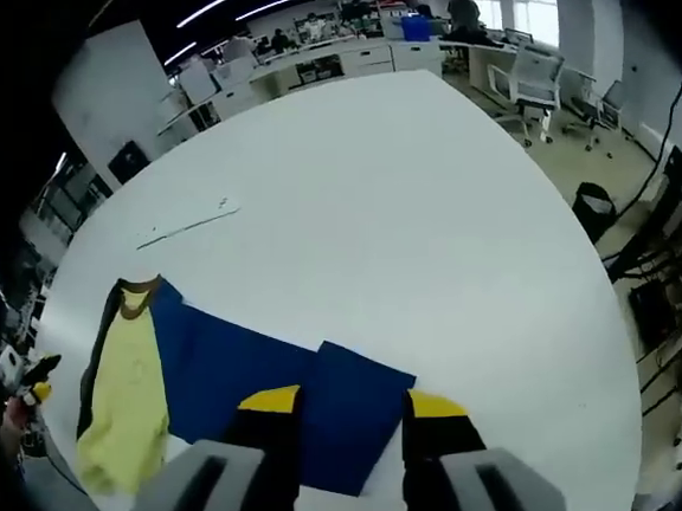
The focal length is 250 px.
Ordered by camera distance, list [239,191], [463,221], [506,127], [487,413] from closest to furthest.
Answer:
[487,413]
[463,221]
[239,191]
[506,127]

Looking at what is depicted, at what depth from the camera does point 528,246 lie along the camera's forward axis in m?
0.20

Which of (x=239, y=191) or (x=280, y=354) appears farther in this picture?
(x=239, y=191)

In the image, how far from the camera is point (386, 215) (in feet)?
0.87

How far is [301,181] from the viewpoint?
34.8 cm

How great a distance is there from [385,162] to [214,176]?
35.1 centimetres

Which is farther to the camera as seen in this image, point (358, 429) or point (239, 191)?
point (239, 191)

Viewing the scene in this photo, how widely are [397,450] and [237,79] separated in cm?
241.1

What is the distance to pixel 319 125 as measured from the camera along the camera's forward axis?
1.534 ft

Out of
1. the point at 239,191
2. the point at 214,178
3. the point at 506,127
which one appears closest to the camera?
the point at 239,191

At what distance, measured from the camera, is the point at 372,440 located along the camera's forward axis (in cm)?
13.8

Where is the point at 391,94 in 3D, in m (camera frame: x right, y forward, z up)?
(0.119, 0.514, 0.402)

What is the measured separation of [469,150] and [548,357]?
294mm

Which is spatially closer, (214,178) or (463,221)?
(463,221)

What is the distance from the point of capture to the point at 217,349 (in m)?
0.21

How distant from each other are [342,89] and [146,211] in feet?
2.11

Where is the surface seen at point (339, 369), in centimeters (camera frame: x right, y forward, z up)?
(-0.2, 17.3, -8.5)

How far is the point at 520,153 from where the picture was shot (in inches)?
11.31

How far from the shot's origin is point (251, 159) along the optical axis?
0.45m

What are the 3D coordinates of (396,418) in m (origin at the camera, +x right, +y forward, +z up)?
(0.038, 0.144, -0.113)

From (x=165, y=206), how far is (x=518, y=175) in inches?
26.42

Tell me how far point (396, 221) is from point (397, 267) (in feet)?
0.19

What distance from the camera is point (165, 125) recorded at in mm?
1766
